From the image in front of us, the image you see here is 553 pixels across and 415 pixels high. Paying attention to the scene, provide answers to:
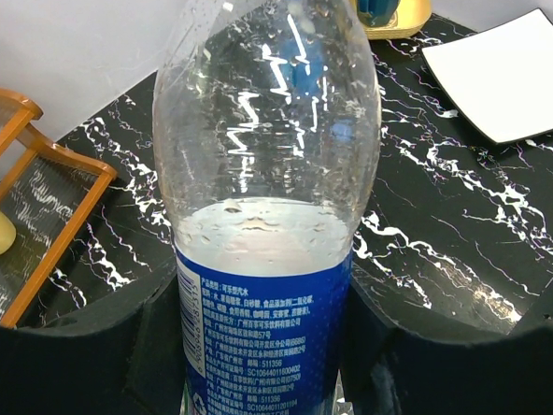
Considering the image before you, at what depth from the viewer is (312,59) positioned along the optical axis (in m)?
0.084

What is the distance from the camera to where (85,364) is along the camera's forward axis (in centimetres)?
5.2

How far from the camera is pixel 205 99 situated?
84mm

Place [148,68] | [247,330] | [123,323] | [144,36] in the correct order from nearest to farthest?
[123,323] < [247,330] < [144,36] < [148,68]

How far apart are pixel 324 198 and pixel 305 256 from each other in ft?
0.049

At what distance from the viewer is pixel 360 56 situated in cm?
8.9

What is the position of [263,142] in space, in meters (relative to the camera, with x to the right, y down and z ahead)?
(-0.003, -0.015, 0.084)

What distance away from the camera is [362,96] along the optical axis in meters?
0.090

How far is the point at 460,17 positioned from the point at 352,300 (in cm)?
76.7

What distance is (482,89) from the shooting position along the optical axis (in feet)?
1.815

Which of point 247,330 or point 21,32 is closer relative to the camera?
point 247,330

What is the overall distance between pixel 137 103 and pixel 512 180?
2.032 feet

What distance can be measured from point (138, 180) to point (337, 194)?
0.545m

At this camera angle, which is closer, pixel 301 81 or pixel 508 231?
pixel 301 81

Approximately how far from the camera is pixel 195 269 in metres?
0.091

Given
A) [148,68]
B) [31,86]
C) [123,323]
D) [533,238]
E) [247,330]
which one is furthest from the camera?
[148,68]

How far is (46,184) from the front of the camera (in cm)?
60.1

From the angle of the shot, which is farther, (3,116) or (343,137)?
(3,116)

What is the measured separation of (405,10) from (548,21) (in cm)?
22.1

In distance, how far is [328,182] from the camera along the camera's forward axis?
8.9 centimetres

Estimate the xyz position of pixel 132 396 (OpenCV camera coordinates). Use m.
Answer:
(-0.028, 0.037, 0.070)

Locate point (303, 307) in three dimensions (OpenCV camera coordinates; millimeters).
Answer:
(6, 24, 89)

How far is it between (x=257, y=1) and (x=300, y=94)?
0.023 meters
